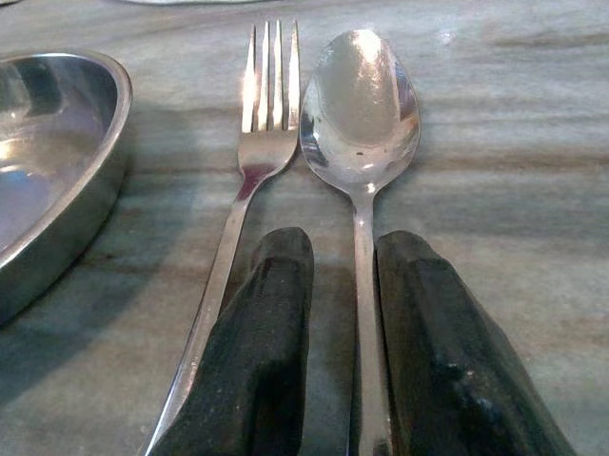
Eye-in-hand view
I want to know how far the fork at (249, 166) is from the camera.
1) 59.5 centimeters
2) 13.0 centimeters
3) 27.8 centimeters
2) 13.0 centimeters

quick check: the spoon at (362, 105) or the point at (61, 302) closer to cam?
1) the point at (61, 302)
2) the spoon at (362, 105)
1) the point at (61, 302)

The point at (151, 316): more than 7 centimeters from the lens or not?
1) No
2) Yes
2) Yes

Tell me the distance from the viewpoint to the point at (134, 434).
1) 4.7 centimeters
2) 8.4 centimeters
2) 8.4 centimeters

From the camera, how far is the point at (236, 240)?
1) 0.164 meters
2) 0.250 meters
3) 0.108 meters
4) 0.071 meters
3) 0.108 meters

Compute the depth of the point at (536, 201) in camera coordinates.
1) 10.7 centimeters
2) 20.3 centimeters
1) 10.7 centimeters

